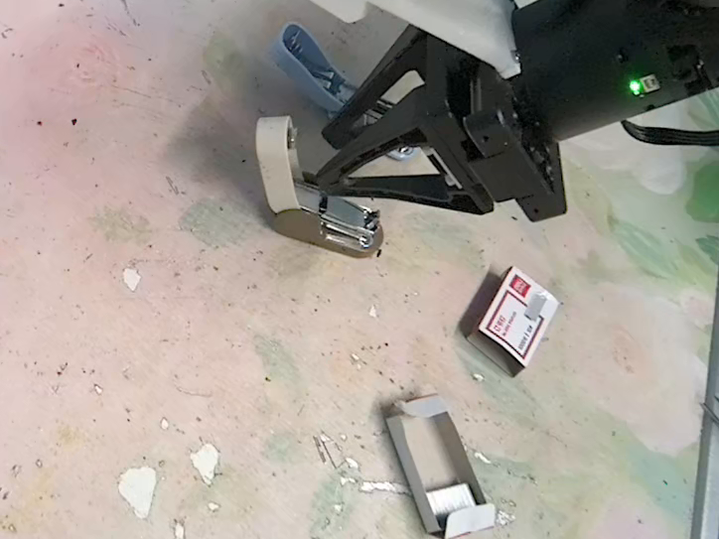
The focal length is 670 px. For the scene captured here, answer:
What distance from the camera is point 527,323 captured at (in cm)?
43.5

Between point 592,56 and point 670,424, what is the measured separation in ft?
0.806

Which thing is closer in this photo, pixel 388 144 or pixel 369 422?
pixel 388 144

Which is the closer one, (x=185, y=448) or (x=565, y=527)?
(x=185, y=448)

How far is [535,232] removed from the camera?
1.603ft

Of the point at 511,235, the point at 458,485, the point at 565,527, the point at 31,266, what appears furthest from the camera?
the point at 511,235

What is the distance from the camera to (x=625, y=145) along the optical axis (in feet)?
1.859

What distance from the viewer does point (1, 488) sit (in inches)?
10.74

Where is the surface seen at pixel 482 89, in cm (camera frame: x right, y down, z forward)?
(4.4, -6.7, 29.8)

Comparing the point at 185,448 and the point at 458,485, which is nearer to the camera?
the point at 185,448

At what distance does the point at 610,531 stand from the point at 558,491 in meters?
0.028

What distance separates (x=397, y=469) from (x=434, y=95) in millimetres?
173

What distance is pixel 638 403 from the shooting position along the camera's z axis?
18.21 inches

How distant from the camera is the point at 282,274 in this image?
1.271ft

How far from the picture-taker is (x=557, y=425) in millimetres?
430

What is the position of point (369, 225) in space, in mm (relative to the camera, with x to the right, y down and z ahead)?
(1, -23, 405)

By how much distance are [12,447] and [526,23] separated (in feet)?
0.908

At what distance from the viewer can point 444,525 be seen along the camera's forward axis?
1.199ft

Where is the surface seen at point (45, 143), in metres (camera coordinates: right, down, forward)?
(-0.177, -0.066, 0.350)

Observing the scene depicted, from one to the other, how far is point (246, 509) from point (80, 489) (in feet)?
0.257

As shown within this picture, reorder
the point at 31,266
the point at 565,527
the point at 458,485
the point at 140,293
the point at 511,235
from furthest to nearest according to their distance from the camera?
the point at 511,235, the point at 565,527, the point at 458,485, the point at 140,293, the point at 31,266

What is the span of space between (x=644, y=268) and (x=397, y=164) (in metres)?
0.216

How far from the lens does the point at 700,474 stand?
460mm
